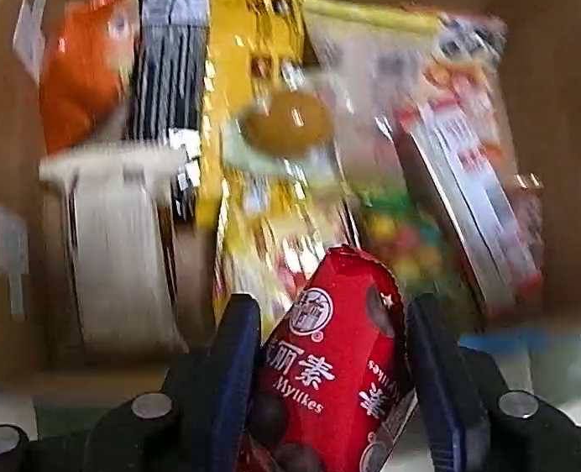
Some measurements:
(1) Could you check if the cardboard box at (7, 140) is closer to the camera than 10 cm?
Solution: No.
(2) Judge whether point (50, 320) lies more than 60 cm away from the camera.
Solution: No.
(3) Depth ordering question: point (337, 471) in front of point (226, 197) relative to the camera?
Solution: Yes.
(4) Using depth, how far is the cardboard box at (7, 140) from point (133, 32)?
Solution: Approx. 9.9 cm.
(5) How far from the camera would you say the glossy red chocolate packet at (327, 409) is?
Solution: Approx. 10.6 cm.
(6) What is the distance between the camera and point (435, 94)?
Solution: Approx. 31.1 cm.
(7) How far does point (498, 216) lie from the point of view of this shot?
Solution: Approx. 30.1 cm.
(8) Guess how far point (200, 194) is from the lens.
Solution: Approx. 27.9 cm.
